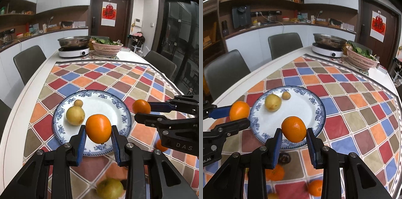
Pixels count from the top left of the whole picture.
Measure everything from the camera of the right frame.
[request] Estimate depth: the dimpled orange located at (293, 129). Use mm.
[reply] 111 mm
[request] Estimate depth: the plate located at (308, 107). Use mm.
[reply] 280 mm
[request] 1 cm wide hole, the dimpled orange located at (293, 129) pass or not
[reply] Nope
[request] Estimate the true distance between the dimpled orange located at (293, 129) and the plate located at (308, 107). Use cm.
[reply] 17.6 cm
